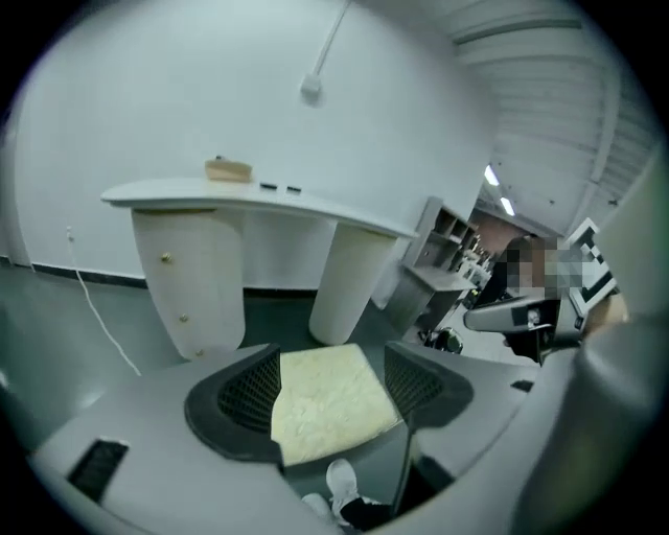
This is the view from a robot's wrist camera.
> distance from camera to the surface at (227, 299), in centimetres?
Maybe 54.0 centimetres.
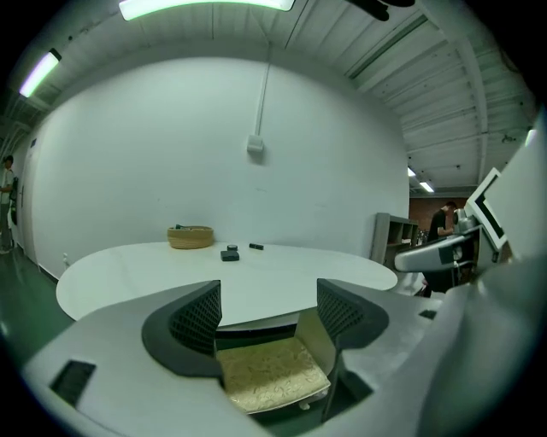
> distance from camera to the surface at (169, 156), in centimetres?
Maybe 58.6 centimetres.
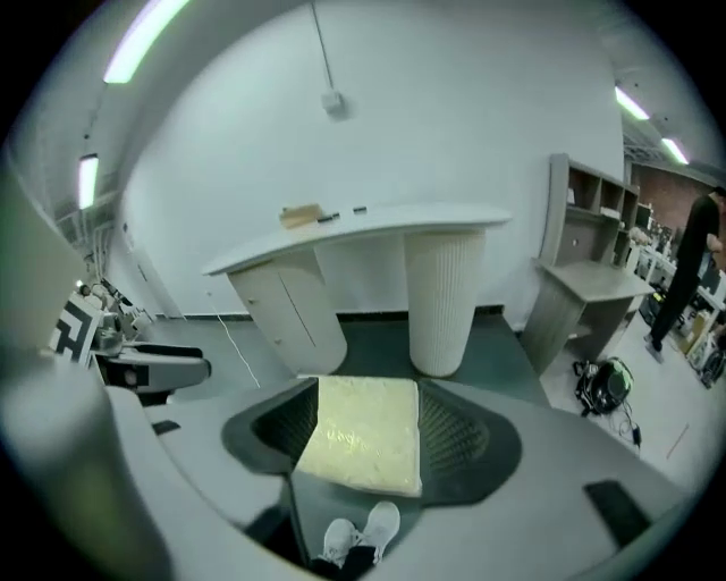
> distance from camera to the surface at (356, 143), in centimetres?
Maybe 67.6 centimetres.
